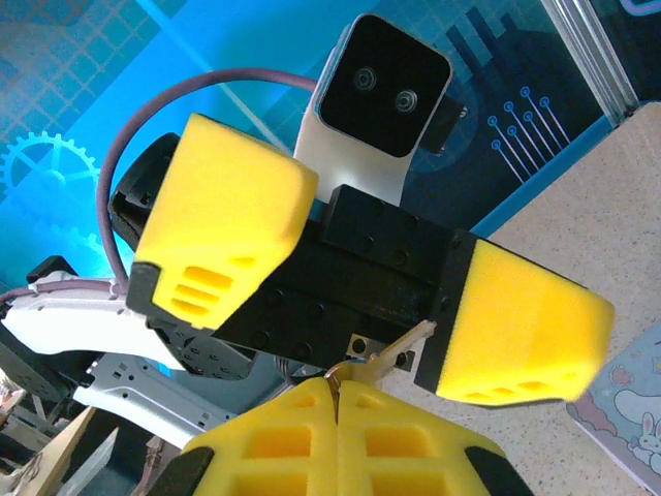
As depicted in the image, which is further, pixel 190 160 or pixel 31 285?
pixel 31 285

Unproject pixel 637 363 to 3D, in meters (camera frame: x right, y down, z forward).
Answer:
(0.241, 0.087, 0.315)

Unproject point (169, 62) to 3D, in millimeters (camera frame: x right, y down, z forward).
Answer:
(-255, -298, 629)

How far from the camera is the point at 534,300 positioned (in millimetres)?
112

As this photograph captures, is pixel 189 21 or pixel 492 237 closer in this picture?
pixel 189 21

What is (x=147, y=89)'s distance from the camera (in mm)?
638

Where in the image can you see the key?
(401, 347)

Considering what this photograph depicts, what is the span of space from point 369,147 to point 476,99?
0.638m

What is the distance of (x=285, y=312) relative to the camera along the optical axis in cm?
14.3

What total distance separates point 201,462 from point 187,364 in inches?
9.55

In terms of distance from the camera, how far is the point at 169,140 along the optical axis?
0.690 ft

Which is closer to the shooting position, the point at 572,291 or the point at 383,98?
the point at 572,291

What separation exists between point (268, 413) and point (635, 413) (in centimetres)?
33.0

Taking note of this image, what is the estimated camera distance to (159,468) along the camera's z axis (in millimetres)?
785

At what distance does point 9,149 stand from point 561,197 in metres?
0.891

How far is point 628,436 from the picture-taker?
28.5 centimetres

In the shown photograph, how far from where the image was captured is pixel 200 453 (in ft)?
0.205

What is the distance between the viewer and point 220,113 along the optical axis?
65.3 centimetres
